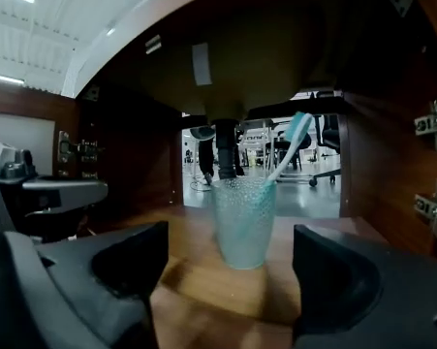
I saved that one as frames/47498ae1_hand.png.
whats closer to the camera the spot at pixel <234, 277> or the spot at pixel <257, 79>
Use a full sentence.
Measured from the camera, the closer of the spot at pixel <234, 277> and the spot at pixel <257, 79> is the spot at pixel <234, 277>.
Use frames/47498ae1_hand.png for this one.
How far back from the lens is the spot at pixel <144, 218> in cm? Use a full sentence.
From the lens, the spot at pixel <144, 218> is about 31.6 cm away.
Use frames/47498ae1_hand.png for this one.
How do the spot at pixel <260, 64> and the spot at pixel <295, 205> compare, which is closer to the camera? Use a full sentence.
When the spot at pixel <260, 64> and the spot at pixel <295, 205> are compared by distance to the camera, the closer is the spot at pixel <260, 64>.
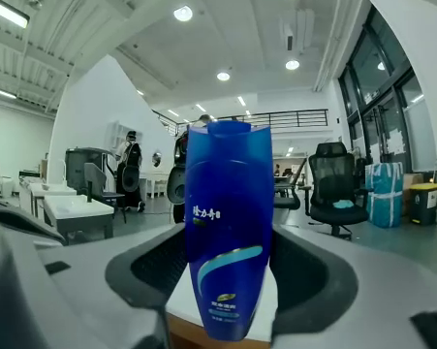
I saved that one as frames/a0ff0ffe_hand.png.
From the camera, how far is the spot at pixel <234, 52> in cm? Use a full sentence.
The distance between the camera and the spot at pixel <234, 52> comes out to 431.7 cm.
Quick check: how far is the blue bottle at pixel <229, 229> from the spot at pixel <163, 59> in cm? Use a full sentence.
The direct distance between the blue bottle at pixel <229, 229> and the spot at pixel <163, 59> works out to 709.0 cm.
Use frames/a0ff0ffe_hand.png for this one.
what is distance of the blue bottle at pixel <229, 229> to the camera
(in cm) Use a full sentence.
Looking through the camera, the blue bottle at pixel <229, 229> is about 7.5 cm away.
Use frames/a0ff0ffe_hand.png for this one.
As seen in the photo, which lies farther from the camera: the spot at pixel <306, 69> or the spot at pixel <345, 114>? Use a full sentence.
Depth comparison of the spot at pixel <306, 69> and the spot at pixel <345, 114>: the farther is the spot at pixel <306, 69>.
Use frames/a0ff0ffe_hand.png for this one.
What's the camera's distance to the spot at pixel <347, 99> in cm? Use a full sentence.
The distance between the lens and the spot at pixel <347, 99> is 352.1 cm.
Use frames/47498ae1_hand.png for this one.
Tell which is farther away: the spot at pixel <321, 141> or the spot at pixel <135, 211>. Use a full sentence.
Between the spot at pixel <321, 141> and the spot at pixel <135, 211>, the greater distance from the camera belongs to the spot at pixel <321, 141>.
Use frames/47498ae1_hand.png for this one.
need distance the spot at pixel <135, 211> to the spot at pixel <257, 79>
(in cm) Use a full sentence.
The spot at pixel <135, 211> and the spot at pixel <257, 79> are 40.7 cm apart.
